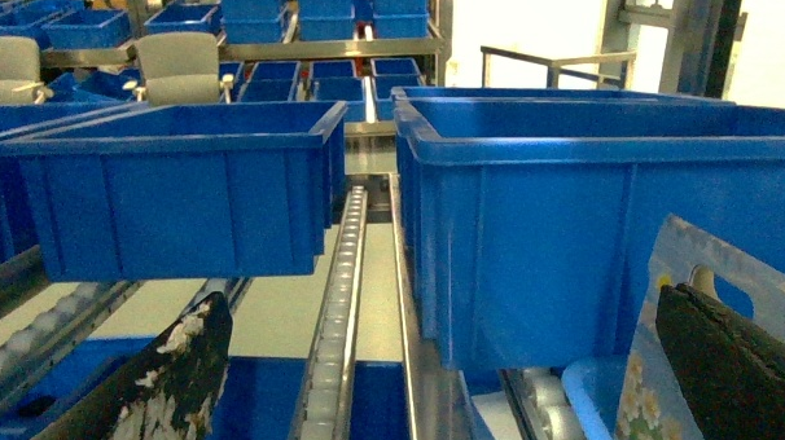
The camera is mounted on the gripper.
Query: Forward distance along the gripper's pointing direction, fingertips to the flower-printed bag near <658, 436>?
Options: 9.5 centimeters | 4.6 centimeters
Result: 9.5 centimeters
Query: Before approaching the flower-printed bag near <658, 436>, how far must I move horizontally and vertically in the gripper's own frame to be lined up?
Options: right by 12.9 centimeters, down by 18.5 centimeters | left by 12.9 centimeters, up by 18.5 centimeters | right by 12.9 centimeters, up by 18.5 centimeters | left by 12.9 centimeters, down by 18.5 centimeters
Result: right by 12.9 centimeters, down by 18.5 centimeters
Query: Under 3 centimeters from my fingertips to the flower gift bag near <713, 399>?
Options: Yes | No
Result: No
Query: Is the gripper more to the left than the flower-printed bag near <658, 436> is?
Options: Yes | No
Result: Yes
